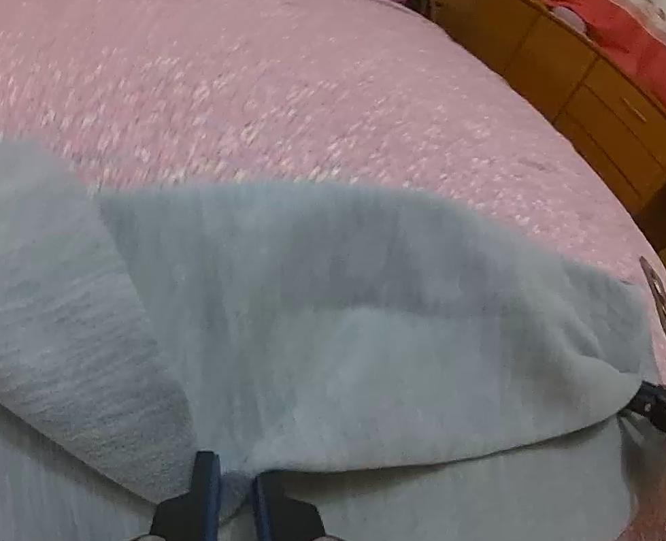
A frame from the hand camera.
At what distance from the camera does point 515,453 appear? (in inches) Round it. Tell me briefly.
The range from the camera to point 515,453 is 7 inches.

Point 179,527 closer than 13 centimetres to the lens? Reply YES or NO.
YES.

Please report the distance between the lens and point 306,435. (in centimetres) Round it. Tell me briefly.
From the lens, point 306,435 is about 12 centimetres away.

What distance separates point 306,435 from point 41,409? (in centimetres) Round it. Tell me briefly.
A string stretched from point 306,435 to point 41,409 would measure 8 centimetres.

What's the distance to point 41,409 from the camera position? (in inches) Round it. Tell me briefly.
In camera coordinates, point 41,409 has a depth of 4 inches.

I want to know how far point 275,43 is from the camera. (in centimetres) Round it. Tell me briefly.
Point 275,43 has a depth from the camera of 38 centimetres.

